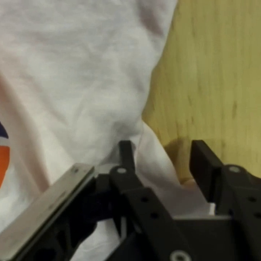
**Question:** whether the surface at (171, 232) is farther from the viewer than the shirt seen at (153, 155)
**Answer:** nope

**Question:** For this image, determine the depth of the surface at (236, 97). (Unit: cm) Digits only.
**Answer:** 17

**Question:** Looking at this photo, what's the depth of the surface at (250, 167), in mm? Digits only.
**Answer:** 203

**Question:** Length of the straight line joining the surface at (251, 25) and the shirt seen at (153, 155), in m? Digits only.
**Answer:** 0.09

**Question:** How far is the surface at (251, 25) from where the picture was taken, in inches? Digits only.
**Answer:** 6

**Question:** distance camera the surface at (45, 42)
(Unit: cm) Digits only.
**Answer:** 14

